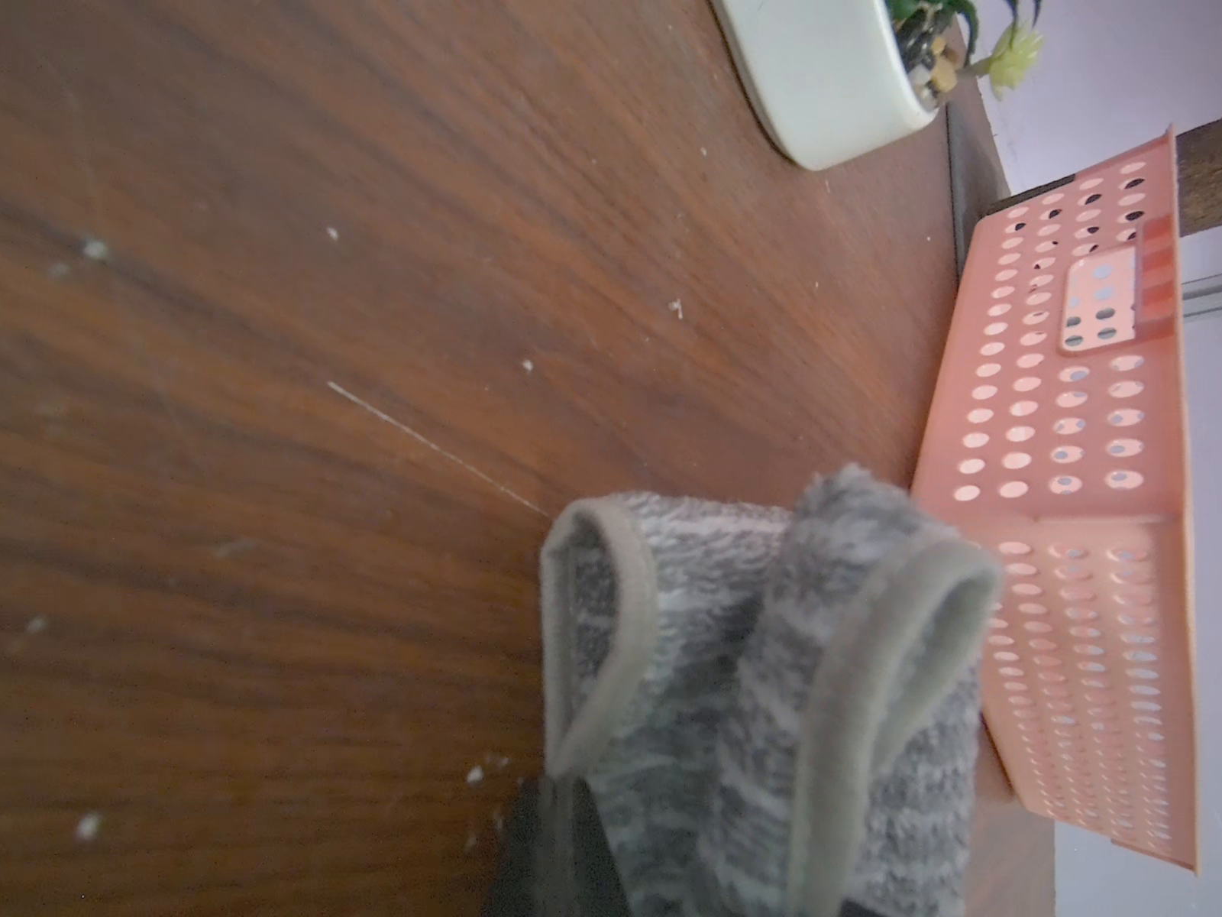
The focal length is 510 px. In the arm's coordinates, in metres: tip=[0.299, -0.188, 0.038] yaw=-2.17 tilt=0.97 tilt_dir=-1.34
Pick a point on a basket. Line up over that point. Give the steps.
Basket: pixel (1055, 469)
Going straight down, the gripper lands at: (520, 778)
Error right in the picture ≈ 0.199 m
Error up in the picture ≈ 0.078 m
Picture right, in the arm's axes = (cos(yaw), sin(yaw)) = (cos(-2.17), sin(-2.17)) = (-0.564, -0.826)
Picture up, in the arm's axes = (-sin(yaw), cos(yaw)) = (0.826, -0.564)
Move = error right × picture right + error up × picture up = 0.199 × (-0.564, -0.826) + 0.078 × (0.826, -0.564) = (-0.048, -0.208) m
New position = tip + move = (0.299, -0.188) + (-0.048, -0.208) = (0.251, -0.396) m
Length of the move = √((-0.048)² + (-0.208)²) = 0.213 m
Lined up before the move (within 0.02 m)? 0.213 ≥ 0.02, so no
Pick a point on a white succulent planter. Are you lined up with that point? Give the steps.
White succulent planter: pixel (816, 55)
Going straight down, the gripper lands at: (520, 778)
Error right in the picture ≈ 0.066 m
Error up in the picture ≈ 0.173 m
Picture right, in the arm's axes = (cos(yaw), sin(yaw)) = (cos(-2.17), sin(-2.17)) = (-0.564, -0.826)
Picture up, in the arm's axes = (-sin(yaw), cos(yaw)) = (0.826, -0.564)
Move = error right × picture right + error up × picture up = 0.066 × (-0.564, -0.826) + 0.173 × (0.826, -0.564) = (0.106, -0.152) m
New position = tip + move = (0.299, -0.188) + (0.106, -0.152) = (0.405, -0.340) m
Length of the move = √(0.106² + (-0.152)²) = 0.185 m
Lined up (within 0.02 m)? 0.185 ≥ 0.02, so no
